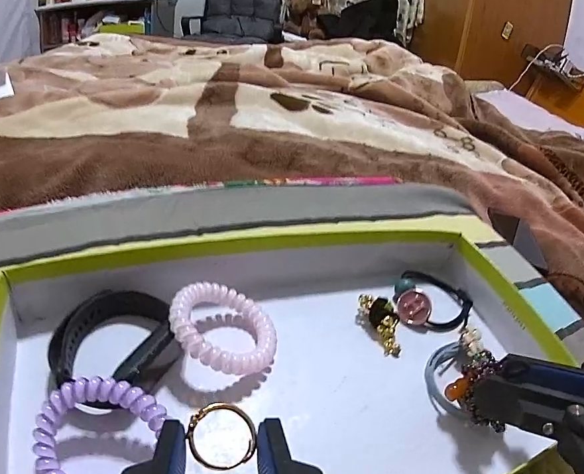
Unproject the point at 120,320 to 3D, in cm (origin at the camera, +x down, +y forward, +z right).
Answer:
(3.9, 18.4, -8.4)

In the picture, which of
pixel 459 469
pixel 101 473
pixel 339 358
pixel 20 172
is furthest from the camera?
pixel 20 172

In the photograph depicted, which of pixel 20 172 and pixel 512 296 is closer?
pixel 512 296

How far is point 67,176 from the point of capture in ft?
1.38

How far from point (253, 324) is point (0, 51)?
2.23m

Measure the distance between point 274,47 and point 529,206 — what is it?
881 millimetres

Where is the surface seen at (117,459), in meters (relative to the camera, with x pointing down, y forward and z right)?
(0.081, 0.124, -0.064)

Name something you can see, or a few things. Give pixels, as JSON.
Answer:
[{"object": "gold ring", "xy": [222, 438]}, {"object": "lilac coil tie", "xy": [86, 441]}]

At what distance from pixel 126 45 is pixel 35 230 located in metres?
1.24

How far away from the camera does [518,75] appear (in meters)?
1.64

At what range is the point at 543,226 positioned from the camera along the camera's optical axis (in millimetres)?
605

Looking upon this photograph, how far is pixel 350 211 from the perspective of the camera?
1.051ft

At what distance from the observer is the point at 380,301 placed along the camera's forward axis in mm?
208

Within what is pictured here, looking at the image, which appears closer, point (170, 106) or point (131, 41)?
point (170, 106)

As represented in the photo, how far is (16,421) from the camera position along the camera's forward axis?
0.12 m

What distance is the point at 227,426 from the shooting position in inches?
5.11

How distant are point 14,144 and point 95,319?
49.5cm

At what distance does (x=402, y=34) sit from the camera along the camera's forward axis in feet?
7.36
